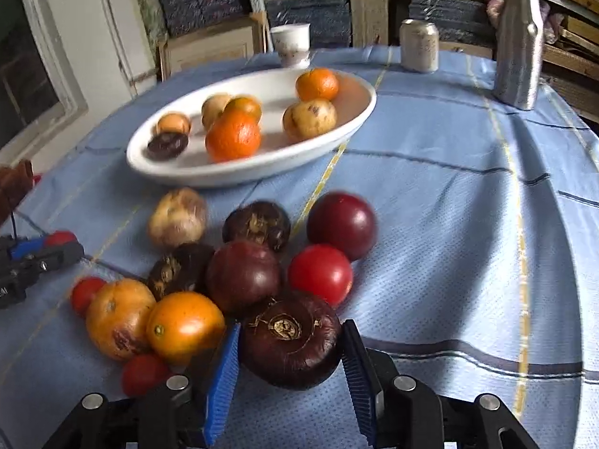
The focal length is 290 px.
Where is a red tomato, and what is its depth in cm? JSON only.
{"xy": [320, 271], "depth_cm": 13.5}
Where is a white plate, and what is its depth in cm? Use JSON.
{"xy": [273, 86], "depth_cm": 34.2}
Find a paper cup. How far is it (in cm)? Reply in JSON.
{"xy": [291, 37], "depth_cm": 40.8}
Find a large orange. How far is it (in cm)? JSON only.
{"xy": [186, 323], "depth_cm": 11.4}
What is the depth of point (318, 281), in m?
0.133
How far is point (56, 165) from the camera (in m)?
0.390
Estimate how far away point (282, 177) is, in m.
0.227
